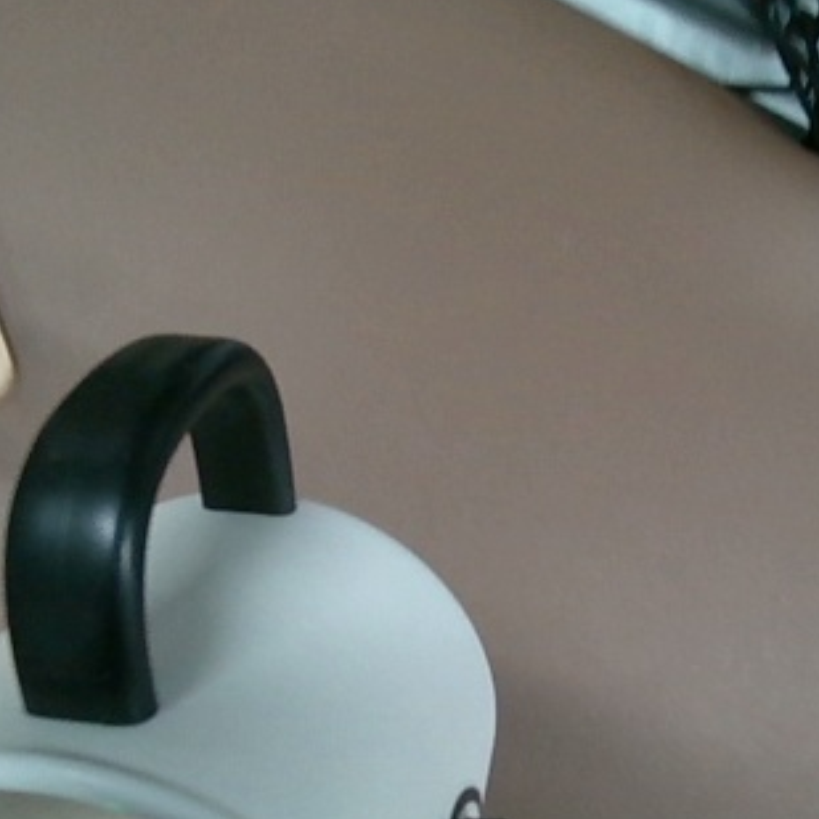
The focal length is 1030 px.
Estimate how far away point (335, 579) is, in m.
0.155
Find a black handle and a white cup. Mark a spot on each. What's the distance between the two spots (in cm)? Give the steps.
Black handle: at (163, 390), depth ≈ 11.9 cm
White cup: at (311, 754), depth ≈ 12.8 cm
Gap across the image ≈ 4.7 cm
Depth gap = 12.8 − 11.9 = 0.9 cm
Distance = √(gap across the image² + depth gap²) = √(4.7² + 0.9²) = 4.8 cm
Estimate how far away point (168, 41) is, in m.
0.460
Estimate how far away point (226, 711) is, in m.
0.126
